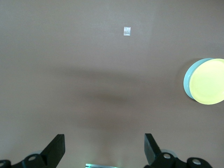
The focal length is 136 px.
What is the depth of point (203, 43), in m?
0.51
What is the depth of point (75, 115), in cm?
59.6
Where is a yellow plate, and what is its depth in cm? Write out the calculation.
Location: (210, 81)
Edge pixels: (206, 61), (206, 104)
Span in the image = 104 − 61 = 43 px
Actual span ≈ 16.8 cm
Distance = focal length × actual span ÷ span in the image = 136 × 16.8 ÷ 43 = 53.1 cm
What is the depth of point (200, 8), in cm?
47.7
